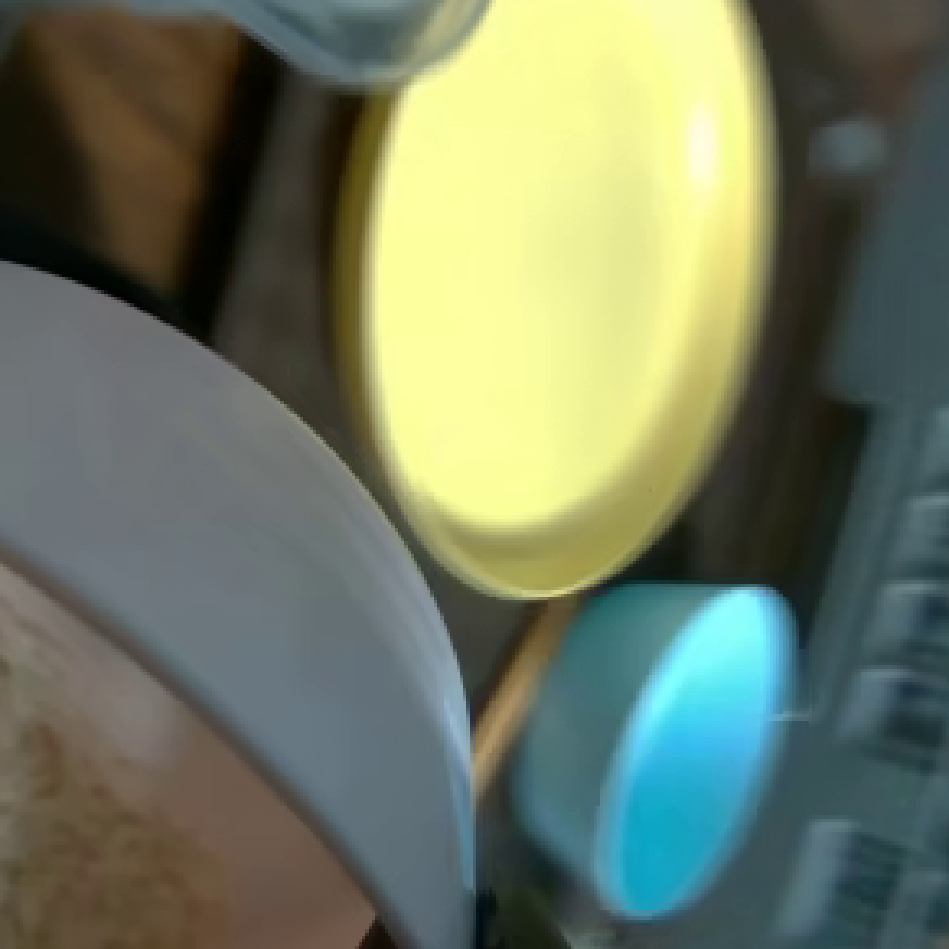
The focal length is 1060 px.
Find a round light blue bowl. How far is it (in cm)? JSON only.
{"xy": [663, 781], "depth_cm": 40.8}
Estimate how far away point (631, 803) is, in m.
0.403
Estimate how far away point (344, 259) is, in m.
0.241
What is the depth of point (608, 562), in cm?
33.3
